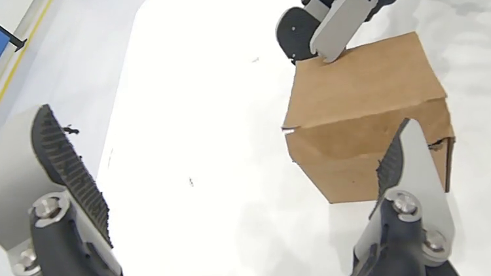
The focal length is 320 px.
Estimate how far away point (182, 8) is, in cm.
52.8
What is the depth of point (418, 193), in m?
0.09
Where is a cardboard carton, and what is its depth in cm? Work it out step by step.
Location: (348, 106)
Edges: (286, 141), (447, 108)
Apparent span = sqrt((447 - 286)**2 + (141 - 108)**2) = 164 px
Real span ~ 8.4 cm
Depth = focal length * real span / apparent span = 320 * 8.4 / 164 = 16.4 cm
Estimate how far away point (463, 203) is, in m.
0.20
